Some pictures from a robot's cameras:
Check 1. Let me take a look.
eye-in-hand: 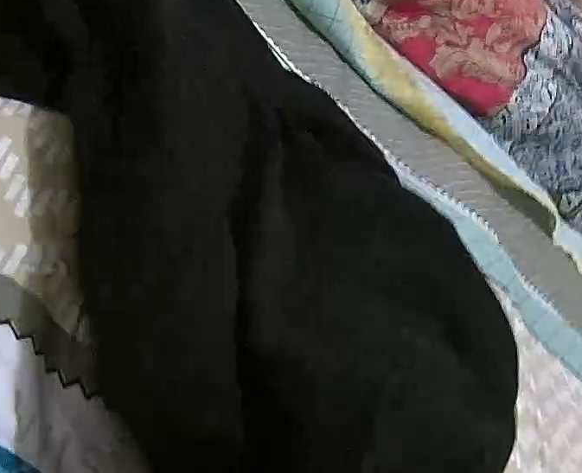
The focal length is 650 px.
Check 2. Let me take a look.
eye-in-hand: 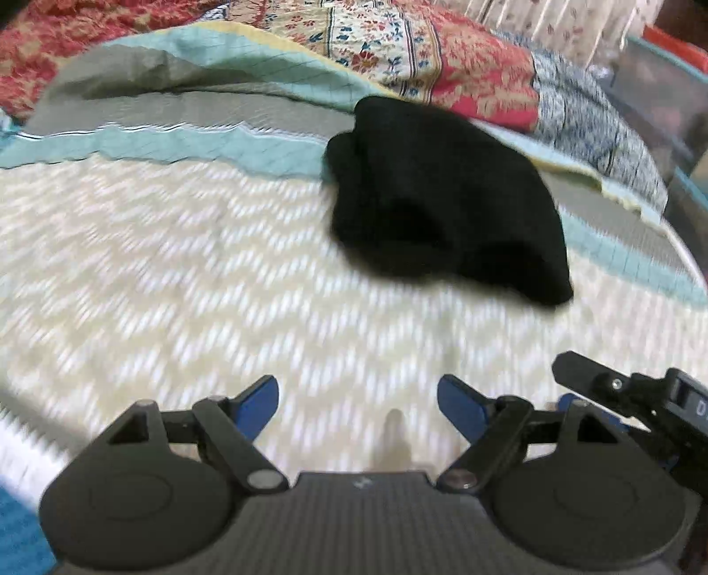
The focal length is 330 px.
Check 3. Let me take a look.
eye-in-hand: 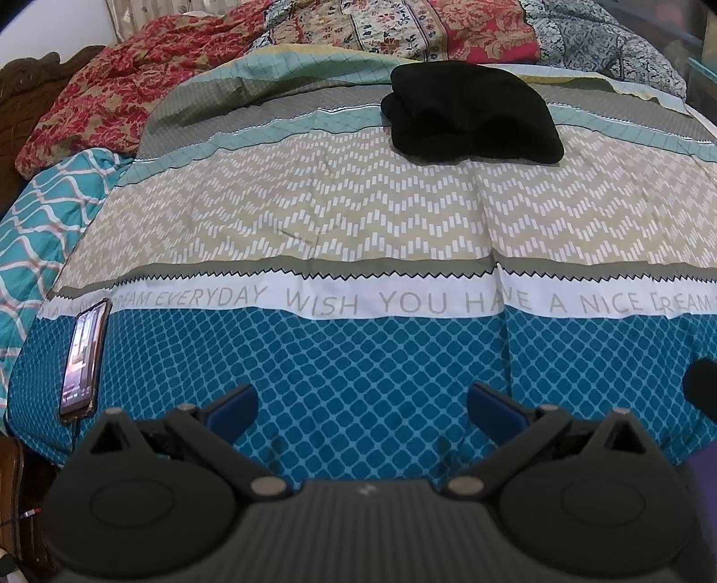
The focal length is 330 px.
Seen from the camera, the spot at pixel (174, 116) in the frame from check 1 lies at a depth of 0.22 metres.
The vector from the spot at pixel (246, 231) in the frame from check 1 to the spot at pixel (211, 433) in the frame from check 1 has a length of 0.07 metres.
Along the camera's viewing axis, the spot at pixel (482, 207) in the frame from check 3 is 0.31 metres out.
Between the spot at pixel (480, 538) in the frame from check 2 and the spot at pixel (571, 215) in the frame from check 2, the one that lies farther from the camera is the spot at pixel (571, 215) in the frame from check 2.
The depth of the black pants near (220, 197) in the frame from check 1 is 0.21 metres.
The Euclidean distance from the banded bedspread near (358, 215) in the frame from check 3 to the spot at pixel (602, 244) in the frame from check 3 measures 0.25 metres.
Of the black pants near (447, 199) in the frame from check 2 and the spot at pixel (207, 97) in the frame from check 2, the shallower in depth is the black pants near (447, 199) in the frame from check 2.
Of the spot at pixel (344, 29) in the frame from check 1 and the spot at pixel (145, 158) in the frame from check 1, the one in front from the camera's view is the spot at pixel (145, 158) in the frame from check 1.
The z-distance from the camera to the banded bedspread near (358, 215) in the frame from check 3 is 0.33 metres.
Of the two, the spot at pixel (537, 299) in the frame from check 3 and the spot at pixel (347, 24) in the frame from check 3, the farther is the spot at pixel (347, 24) in the frame from check 3.
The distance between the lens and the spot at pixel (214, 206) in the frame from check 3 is 0.37 metres.
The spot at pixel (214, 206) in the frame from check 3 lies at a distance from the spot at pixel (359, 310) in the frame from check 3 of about 0.25 metres.
